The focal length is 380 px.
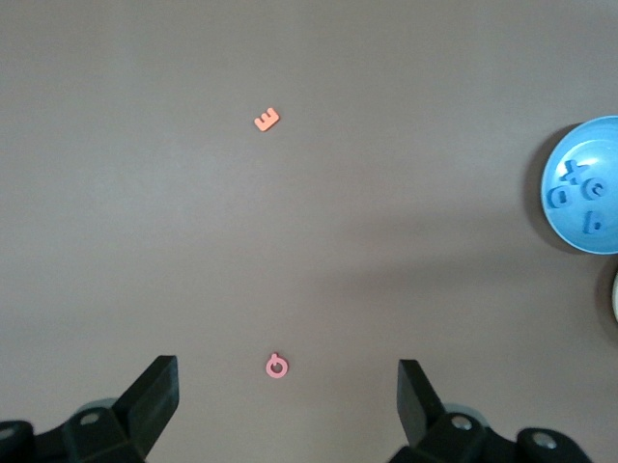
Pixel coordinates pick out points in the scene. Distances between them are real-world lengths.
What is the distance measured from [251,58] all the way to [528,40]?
15.79 inches

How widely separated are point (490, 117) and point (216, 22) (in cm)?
41.7

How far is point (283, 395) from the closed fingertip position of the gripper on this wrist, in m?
0.458

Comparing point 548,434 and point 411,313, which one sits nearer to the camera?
point 548,434

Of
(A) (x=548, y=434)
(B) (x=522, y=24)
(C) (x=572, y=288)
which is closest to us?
(A) (x=548, y=434)

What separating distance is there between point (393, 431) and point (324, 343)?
0.182 metres

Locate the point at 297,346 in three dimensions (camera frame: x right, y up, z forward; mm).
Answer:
(-22, -171, 574)

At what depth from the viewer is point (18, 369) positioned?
0.571m

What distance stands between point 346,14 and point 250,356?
522 mm

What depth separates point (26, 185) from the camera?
544mm

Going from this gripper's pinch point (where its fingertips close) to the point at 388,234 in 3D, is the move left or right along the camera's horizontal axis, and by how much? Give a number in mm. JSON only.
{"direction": "right", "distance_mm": 125}

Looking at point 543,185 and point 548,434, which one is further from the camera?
point 543,185

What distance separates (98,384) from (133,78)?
465 millimetres

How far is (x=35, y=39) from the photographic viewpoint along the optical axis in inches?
20.70

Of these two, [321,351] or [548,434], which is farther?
[321,351]

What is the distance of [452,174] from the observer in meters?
0.553

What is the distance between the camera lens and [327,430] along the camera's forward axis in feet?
1.926

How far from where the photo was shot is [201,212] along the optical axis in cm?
55.2

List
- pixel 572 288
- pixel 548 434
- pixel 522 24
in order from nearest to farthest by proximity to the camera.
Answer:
pixel 548 434 < pixel 522 24 < pixel 572 288

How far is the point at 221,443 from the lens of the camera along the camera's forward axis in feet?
1.925

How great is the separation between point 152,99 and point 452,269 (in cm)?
50.9

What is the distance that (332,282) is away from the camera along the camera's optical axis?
0.565 m

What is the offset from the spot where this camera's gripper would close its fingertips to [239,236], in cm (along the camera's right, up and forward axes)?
(-9.7, 6.0, 39.2)

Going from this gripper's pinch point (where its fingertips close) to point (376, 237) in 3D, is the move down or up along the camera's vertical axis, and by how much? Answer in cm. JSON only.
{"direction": "up", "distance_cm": 5.9}

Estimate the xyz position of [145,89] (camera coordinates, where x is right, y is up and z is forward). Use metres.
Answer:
(-0.240, 0.211, 0.535)

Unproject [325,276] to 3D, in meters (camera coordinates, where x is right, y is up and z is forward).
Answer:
(0.021, -0.061, 0.564)

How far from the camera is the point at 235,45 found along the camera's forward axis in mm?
531
